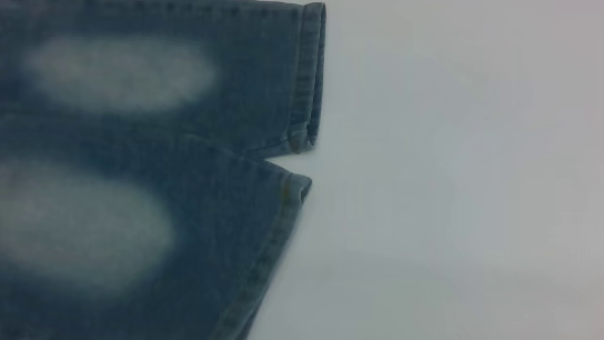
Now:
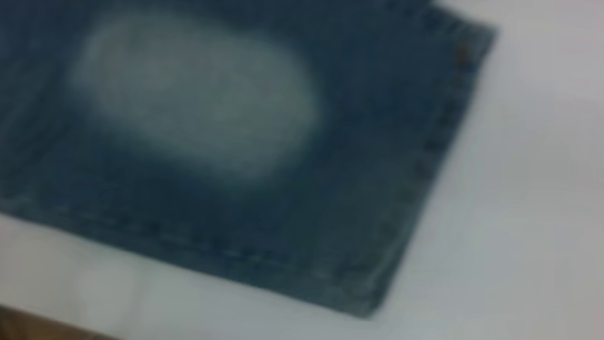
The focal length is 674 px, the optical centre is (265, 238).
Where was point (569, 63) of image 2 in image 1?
[363, 202]
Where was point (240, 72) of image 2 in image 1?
[107, 207]
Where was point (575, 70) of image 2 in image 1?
[368, 207]
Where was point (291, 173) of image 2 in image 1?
[147, 283]
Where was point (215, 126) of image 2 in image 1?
[82, 247]
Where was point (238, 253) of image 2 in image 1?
out of view
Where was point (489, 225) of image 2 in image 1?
[311, 317]
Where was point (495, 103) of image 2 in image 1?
[312, 229]
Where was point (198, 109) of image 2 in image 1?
[67, 235]
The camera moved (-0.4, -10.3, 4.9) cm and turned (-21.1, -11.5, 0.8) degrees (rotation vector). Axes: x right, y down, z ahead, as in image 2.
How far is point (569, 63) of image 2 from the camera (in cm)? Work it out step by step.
Match in image 1: (363, 202)
Lens distortion: small
Without the rotation = (363, 202) rotated by (21.1, 11.5, -0.8) degrees = (524, -78)
Parallax in y = -78 - 63 = -141 px
Pixels from centre = -78 - 238 = -316 px
Depth = (focal length · move down - pixels from centre · move ahead) / parallax = (674 · (-10.3) - (-316) · 4.9) / (-141) = (-6942.2 - (-1548.4)) / (-141) = -5393.8 / (-141) = 38.3 cm
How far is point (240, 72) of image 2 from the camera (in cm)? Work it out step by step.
Match in image 1: (107, 207)
Lens distortion: small
Without the rotation = (107, 207) rotated by (21.1, 11.5, -0.8) degrees = (237, -53)
Parallax in y = -53 - 72 = -125 px
Pixels from centre = -53 - 238 = -291 px
Depth = (focal length · move down - pixels from centre · move ahead) / parallax = (674 · (-10.3) - (-291) · 4.9) / (-125) = (-6942.2 - (-1425.9)) / (-125) = -5516.3 / (-125) = 44.1 cm
